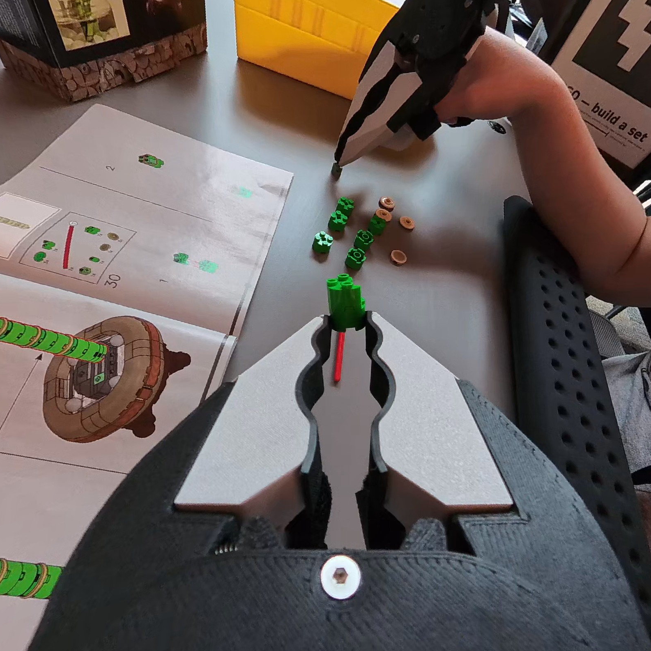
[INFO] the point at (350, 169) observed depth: 37.3 cm
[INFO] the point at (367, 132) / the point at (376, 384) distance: 28.5 cm
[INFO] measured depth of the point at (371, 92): 31.7 cm
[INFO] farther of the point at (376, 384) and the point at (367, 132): the point at (367, 132)
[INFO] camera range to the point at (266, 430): 8.0 cm
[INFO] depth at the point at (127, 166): 29.0 cm
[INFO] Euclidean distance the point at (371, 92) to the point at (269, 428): 34.0 cm
